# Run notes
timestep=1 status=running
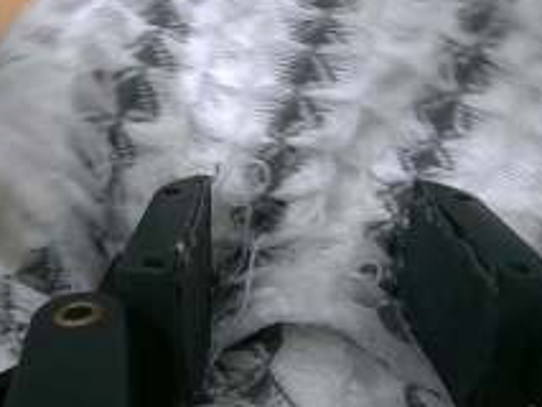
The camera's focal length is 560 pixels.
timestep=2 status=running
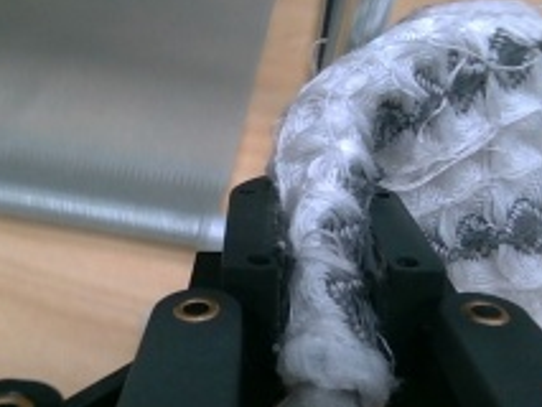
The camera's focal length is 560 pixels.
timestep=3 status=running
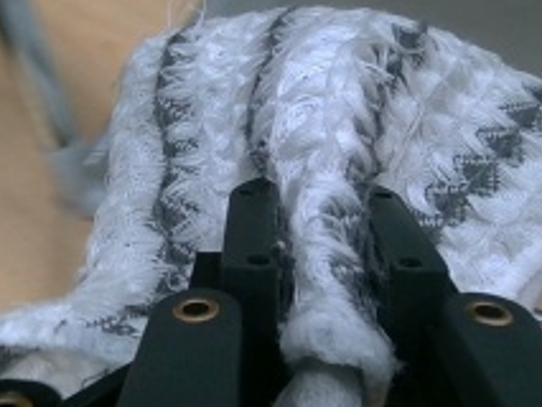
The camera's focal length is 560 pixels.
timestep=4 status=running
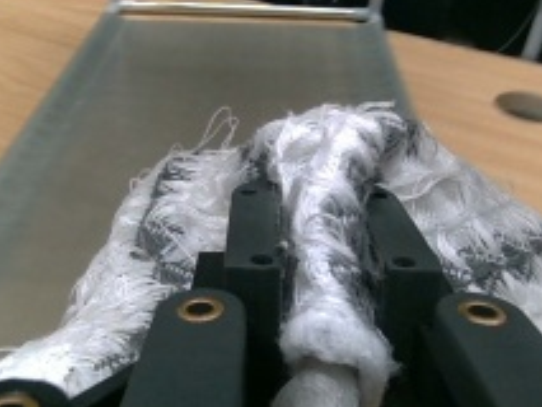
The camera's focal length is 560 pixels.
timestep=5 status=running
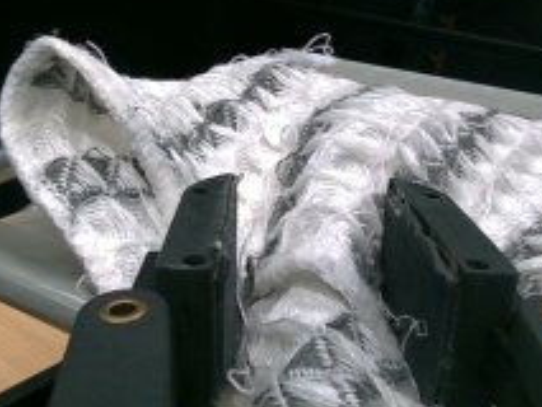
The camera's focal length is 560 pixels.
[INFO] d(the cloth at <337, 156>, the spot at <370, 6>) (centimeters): 160.7
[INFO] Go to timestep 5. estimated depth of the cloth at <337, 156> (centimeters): 14.1
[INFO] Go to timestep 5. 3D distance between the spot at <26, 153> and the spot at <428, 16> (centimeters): 201.9
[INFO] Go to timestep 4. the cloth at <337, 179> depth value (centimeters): 9.5
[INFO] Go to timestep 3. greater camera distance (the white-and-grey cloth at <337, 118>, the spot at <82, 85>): spot at <82, 85>
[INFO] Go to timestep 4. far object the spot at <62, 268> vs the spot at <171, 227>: spot at <62, 268>
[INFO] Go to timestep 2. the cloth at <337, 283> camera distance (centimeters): 8.3
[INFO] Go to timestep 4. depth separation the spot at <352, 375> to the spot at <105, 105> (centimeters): 33.3
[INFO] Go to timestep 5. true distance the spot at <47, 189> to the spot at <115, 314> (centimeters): 6.2
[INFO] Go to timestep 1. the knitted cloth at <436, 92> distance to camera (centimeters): 10.7
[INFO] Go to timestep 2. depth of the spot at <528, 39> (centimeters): 12.1
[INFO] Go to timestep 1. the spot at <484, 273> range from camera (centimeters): 7.0
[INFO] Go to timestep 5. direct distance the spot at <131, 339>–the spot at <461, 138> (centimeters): 12.9
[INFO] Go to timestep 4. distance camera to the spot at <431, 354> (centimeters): 7.4
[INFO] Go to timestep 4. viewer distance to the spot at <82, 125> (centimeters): 38.7
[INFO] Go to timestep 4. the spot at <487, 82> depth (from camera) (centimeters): 45.6
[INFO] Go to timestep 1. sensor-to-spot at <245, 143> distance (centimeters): 10.4
